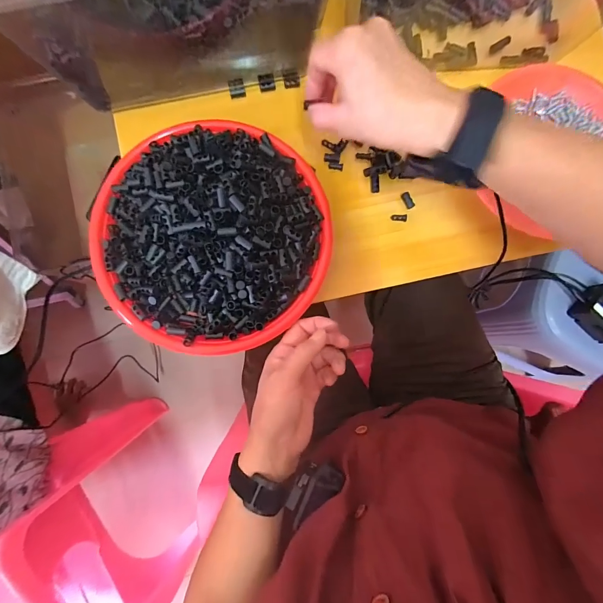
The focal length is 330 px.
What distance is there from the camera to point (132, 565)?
544 millimetres

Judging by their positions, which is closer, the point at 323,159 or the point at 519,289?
the point at 323,159

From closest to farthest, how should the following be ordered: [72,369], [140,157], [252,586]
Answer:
[252,586], [140,157], [72,369]

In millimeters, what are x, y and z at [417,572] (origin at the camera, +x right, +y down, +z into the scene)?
(74, 173, 211)

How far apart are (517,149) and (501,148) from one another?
10 mm

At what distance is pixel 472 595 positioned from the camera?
0.572 feet

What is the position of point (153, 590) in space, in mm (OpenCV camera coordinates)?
(-248, 485, 553)

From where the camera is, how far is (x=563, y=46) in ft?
1.274

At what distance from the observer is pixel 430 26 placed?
1.271 ft

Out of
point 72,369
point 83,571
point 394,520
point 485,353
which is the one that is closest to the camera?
point 394,520

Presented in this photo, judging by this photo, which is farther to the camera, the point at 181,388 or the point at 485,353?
the point at 181,388

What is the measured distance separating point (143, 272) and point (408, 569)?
0.329m

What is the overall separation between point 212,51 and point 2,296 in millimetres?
353

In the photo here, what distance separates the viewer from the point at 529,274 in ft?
1.984

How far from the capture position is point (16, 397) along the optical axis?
48.6cm

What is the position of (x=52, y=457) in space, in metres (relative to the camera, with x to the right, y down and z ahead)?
(-0.393, 0.245, 0.520)

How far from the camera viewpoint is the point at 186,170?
0.321 m

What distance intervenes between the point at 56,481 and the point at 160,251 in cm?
43.7

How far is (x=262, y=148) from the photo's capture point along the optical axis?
0.337m

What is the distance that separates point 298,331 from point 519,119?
23.7 cm

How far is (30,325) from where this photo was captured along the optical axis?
58.5 cm

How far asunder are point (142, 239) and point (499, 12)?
479 millimetres

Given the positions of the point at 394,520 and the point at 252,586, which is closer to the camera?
the point at 394,520
